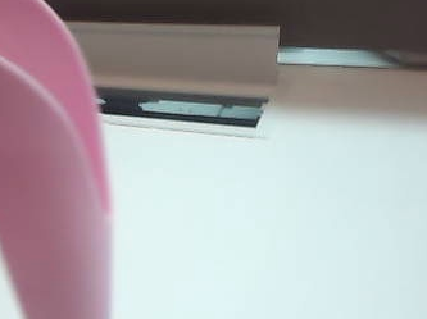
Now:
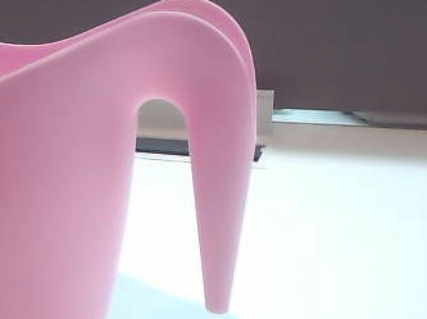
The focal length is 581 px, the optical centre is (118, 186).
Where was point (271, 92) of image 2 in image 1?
[276, 30]
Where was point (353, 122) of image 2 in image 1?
[385, 62]
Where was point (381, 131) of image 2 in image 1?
[422, 75]
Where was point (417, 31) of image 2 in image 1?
out of view
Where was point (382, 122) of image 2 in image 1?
[424, 63]
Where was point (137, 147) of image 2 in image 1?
[110, 107]
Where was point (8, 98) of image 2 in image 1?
out of view
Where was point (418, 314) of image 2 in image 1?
out of view
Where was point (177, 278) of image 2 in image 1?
out of view
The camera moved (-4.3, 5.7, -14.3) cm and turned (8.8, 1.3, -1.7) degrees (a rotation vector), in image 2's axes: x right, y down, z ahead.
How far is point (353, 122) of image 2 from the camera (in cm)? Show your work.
Same point in image 1: (385, 62)
Lens distortion: small
Without the rotation = (385, 62) rotated by (-8.8, -1.3, 1.7) degrees = (366, 161)
Shift in y = 161 − 122 = 39 px
Pixels from centre = 161 − 186 = -25 px
Depth = (focal length × move down − pixels from centre × move ahead) ÷ shift = (581 × 5.7 − (-25) × (-14.3)) ÷ 39 = (3311.7 − 357.5) ÷ 39 = 2954.2 ÷ 39 = 75.7 cm
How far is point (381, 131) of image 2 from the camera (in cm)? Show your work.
Same point in image 1: (422, 75)
Lens distortion: small
Without the rotation = (422, 75) rotated by (-8.8, -1.3, 1.7) degrees = (402, 175)
Shift in y = 175 − 131 = 44 px
Pixels from centre = 175 − 186 = -11 px
Depth = (focal length × move down − pixels from centre × move ahead) ÷ shift = (581 × 5.7 − (-11) × (-14.3)) ÷ 44 = (3311.7 − 157.3) ÷ 44 = 3154.4 ÷ 44 = 71.7 cm
